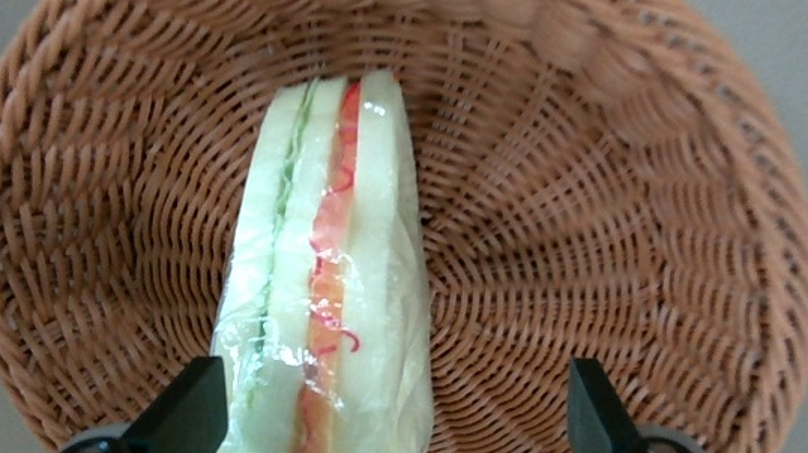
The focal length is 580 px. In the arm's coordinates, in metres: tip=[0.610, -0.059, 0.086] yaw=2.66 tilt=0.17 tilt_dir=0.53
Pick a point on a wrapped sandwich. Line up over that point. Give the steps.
Wrapped sandwich: pixel (329, 323)
Spot straight below the gripper: (402, 366)
Offset right in the image ≈ -0.018 m
Offset up in the image ≈ 0.015 m
Image right, in the arm's axes = (cos(yaw), sin(yaw)) = (cos(2.66), sin(2.66)) = (-0.886, 0.463)
Image up, in the arm's axes = (-sin(yaw), cos(yaw)) = (-0.463, -0.886)
Move = offset right × image right + offset up × image up = -0.018 × (-0.886, 0.463) + 0.015 × (-0.463, -0.886) = (0.009, -0.022) m
Target = tip + move = (0.610, -0.059) + (0.009, -0.022) = (0.619, -0.081) m
Distance to move = √(0.009² + (-0.022)²) = 0.024 m
Already lined up (within 0.02 m)? 0.024 ≥ 0.02, so no
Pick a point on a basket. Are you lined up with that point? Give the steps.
Basket: pixel (622, 173)
Spot straight below the gripper: (402, 366)
Offset right in the image ≈ 0.072 m
Offset up in the image ≈ 0.034 m
Image right, in the arm's axes = (cos(yaw), sin(yaw)) = (cos(2.66), sin(2.66)) = (-0.886, 0.463)
Image up, in the arm's axes = (-sin(yaw), cos(yaw)) = (-0.463, -0.886)
Move = offset right × image right + offset up × image up = 0.072 × (-0.886, 0.463) + 0.034 × (-0.463, -0.886) = (-0.080, 0.003) m
Target = tip + move = (0.610, -0.059) + (-0.080, 0.003) = (0.530, -0.056) m
Distance to move = √((-0.080)² + 0.003²) = 0.080 m
Lined up (within 0.02 m)? 0.080 ≥ 0.02, so no
